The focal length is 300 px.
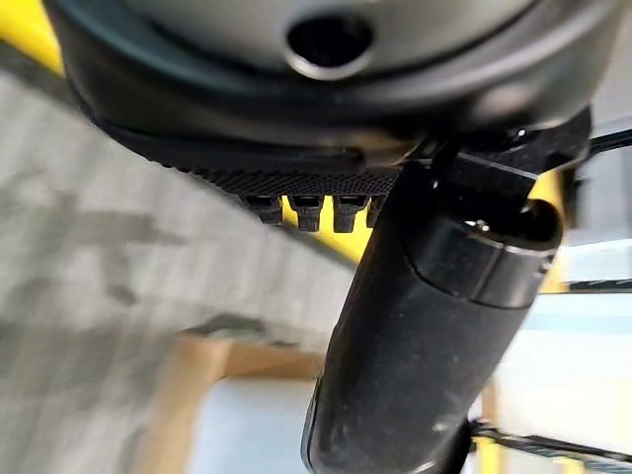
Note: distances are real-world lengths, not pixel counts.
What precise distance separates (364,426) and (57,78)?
0.67m

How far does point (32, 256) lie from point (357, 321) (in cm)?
58.5

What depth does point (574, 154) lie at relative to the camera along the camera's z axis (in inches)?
2.06

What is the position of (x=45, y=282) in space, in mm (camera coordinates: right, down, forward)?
(-434, 52, 454)

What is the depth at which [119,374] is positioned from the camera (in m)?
0.51

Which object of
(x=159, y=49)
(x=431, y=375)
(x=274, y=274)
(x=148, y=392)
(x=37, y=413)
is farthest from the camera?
(x=274, y=274)

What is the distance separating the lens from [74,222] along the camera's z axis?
48.1 cm

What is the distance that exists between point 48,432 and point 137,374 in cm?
13.2

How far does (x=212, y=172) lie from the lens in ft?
0.24

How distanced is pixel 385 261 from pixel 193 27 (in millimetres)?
51

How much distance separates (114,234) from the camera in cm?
51.9

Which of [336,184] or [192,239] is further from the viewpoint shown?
[192,239]

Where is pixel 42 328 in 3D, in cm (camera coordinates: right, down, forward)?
(-43.3, 12.0, 44.7)

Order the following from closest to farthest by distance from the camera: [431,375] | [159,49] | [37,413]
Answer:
[159,49] < [431,375] < [37,413]

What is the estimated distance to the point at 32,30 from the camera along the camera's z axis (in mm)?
328

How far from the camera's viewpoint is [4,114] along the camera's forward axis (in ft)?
1.39

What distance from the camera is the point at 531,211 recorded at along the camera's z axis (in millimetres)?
60

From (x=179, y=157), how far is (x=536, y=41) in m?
0.06

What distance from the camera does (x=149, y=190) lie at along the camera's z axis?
56.2 cm

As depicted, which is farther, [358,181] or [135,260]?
[135,260]

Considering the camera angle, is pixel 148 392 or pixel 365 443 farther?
pixel 148 392

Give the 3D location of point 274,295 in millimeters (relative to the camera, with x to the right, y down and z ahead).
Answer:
(-144, 120, 761)

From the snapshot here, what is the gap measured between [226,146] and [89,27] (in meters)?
0.02
